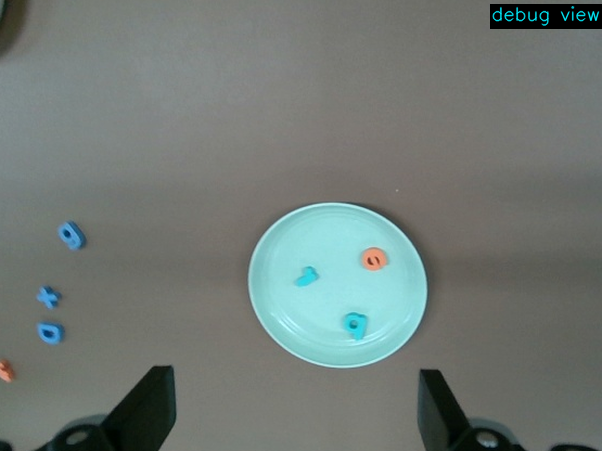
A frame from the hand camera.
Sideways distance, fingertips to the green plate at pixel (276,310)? Left by 47 millimeters
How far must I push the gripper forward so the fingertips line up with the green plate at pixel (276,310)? 335 millimeters
